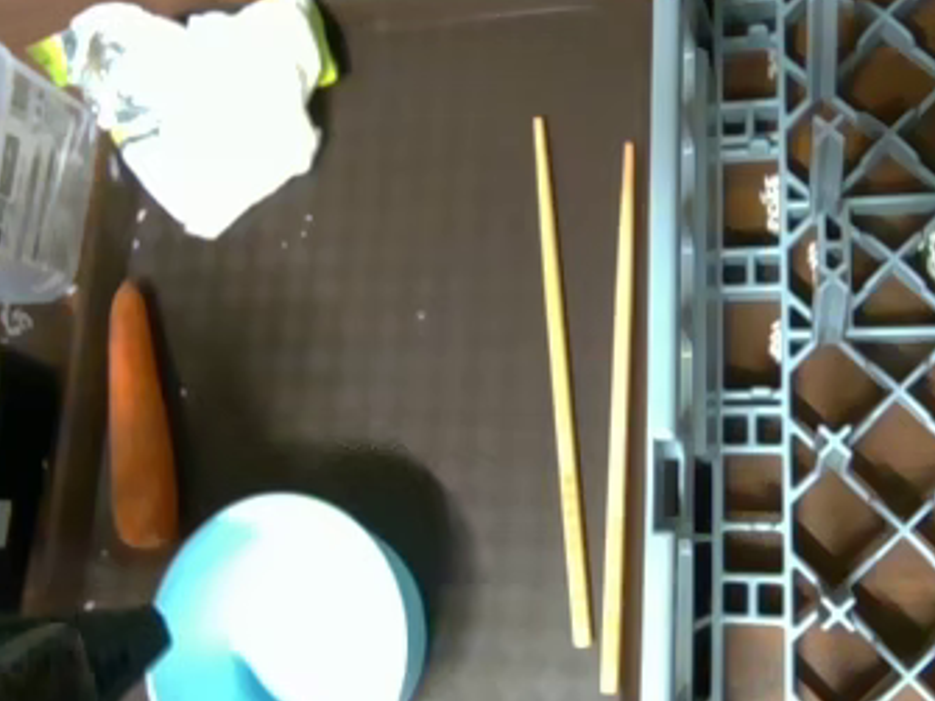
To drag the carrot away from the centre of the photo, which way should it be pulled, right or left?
Left.
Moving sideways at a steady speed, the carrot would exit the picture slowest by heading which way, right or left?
Right.
